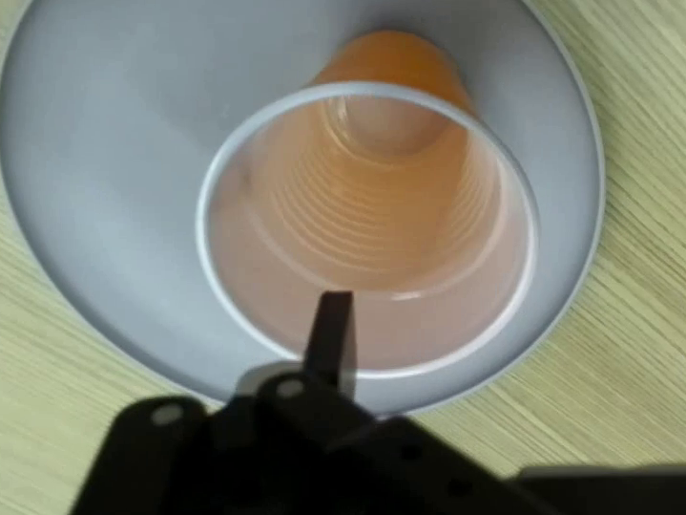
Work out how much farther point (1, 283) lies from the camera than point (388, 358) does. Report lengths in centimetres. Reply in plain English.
Depth-wise, point (1, 283) exceeds point (388, 358) by 17.0 centimetres.

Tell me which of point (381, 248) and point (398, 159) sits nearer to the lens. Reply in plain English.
Between point (381, 248) and point (398, 159), the lens is nearest to point (381, 248).

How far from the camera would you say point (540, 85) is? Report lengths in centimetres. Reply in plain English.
Relative to the camera, point (540, 85) sits at a depth of 27.0 centimetres.

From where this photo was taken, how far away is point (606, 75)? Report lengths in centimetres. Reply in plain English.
The distance from the camera to point (606, 75) is 27.3 centimetres.

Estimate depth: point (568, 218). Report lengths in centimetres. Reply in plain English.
From the lens, point (568, 218) is about 30.2 centimetres away.

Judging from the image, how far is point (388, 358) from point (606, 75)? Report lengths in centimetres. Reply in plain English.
The distance of point (388, 358) from point (606, 75) is about 15.2 centimetres.

